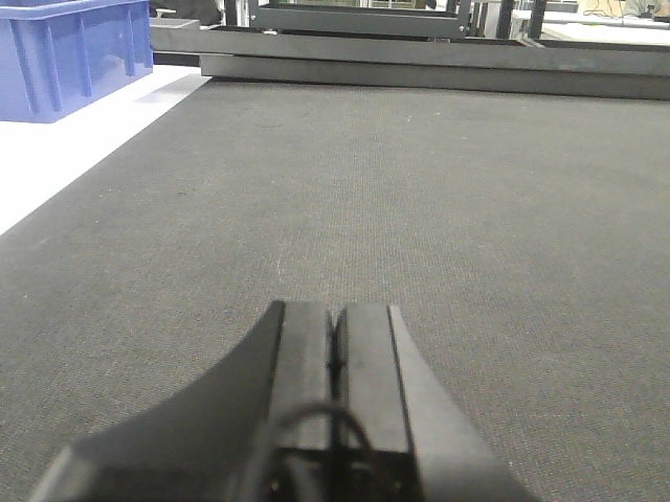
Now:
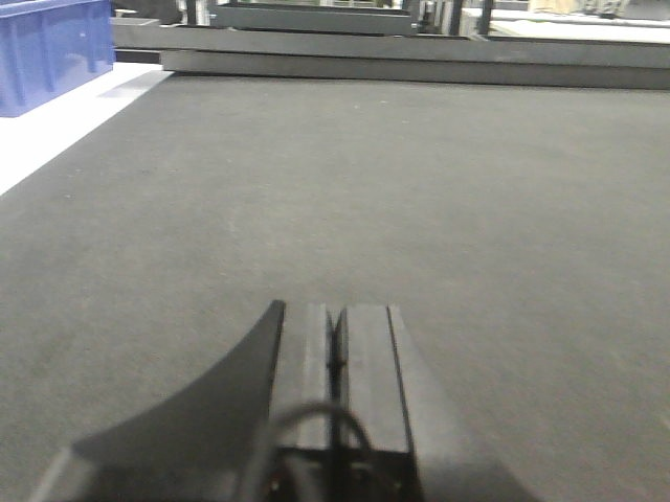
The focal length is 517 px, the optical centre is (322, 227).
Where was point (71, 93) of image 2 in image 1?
[108, 98]
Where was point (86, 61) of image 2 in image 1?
[124, 63]
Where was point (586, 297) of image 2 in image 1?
out of view
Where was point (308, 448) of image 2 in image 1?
on the gripper
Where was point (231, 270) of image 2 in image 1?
hidden
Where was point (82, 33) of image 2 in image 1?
[120, 35]
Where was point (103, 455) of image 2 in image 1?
on the gripper
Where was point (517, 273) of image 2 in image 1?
[624, 343]
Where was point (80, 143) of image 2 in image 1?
[113, 156]
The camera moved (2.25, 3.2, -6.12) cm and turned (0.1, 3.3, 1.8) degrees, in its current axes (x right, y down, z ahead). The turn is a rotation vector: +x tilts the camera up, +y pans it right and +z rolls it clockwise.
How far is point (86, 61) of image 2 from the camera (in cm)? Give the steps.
Match in image 1: (124, 63)
Lens distortion: small
Without the rotation = (124, 63) rotated by (-0.1, -3.3, -1.8) degrees = (84, 67)
Parallax in y = 67 - 61 = 6 px, too small to triangulate
Depth ≈ 103.1 cm
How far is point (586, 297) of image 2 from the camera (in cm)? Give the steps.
Match in image 1: out of view, so can't triangulate
Depth ≈ 37.4 cm
